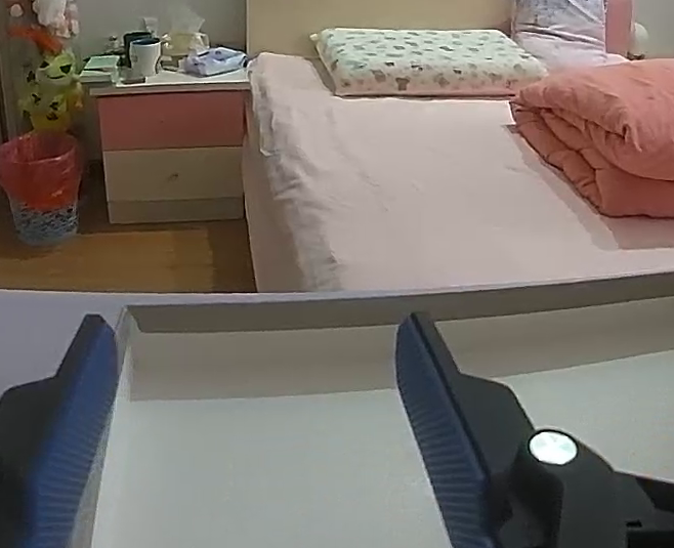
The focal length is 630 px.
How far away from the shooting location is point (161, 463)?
0.229 meters

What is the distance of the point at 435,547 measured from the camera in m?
0.207

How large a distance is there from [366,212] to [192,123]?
0.857 meters

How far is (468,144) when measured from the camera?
4.620ft

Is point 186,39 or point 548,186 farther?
point 186,39

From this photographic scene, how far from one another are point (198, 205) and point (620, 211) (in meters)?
1.233

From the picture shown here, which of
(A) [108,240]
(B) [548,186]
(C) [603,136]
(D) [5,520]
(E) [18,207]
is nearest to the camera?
(D) [5,520]

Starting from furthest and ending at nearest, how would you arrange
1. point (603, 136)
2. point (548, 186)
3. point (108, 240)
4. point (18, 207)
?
1. point (108, 240)
2. point (18, 207)
3. point (548, 186)
4. point (603, 136)

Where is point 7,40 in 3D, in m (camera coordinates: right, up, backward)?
(-1.053, 0.730, -1.720)

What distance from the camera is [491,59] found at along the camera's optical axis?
1729mm

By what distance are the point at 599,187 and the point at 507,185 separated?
19.1 cm

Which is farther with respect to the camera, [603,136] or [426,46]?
[426,46]

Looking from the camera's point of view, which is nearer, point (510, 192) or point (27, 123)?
point (510, 192)

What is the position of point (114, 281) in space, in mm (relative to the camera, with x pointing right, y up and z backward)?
(-597, -29, -1631)

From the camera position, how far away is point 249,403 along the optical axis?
264mm

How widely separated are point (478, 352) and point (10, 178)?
1697mm

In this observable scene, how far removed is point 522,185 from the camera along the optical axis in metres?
1.240

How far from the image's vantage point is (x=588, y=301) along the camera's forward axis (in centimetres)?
30.6

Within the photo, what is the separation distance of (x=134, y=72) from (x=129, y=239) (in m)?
0.502

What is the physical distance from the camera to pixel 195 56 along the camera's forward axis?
1796mm

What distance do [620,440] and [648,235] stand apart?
3.181 ft

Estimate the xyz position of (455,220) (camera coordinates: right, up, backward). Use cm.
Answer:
(21.0, 9.0, -110.3)

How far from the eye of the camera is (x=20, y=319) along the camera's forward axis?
0.296 meters
